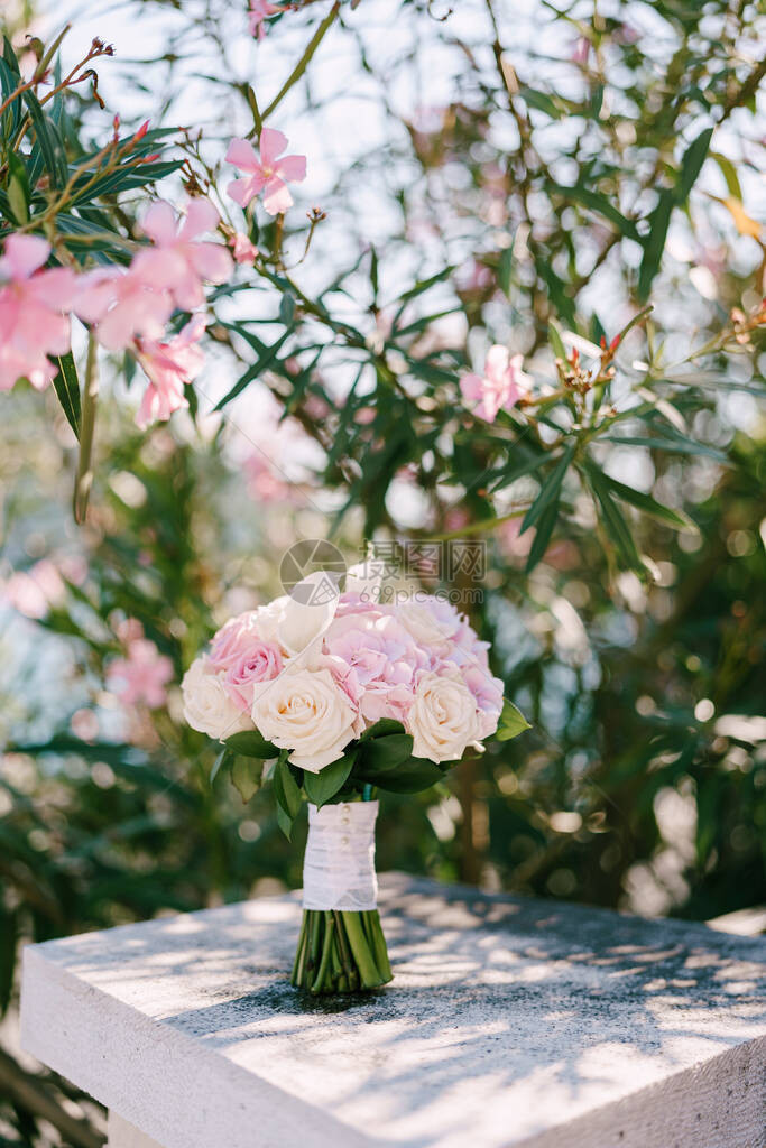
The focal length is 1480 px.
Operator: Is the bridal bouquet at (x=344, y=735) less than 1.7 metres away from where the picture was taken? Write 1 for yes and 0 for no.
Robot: 1
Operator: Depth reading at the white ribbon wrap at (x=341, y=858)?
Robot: I'd estimate 1.075 metres.
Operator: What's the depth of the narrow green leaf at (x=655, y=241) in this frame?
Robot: Maybe 1.262 metres.
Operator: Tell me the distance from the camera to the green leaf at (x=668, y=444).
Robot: Roughly 1.202 metres.
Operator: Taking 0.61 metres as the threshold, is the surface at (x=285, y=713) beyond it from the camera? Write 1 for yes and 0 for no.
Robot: 1
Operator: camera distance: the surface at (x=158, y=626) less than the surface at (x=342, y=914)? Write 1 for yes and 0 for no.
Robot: 0
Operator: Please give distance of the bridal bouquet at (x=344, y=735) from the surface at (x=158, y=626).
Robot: ~0.674 metres
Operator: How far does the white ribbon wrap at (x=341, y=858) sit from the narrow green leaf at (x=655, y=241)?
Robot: About 0.587 metres.
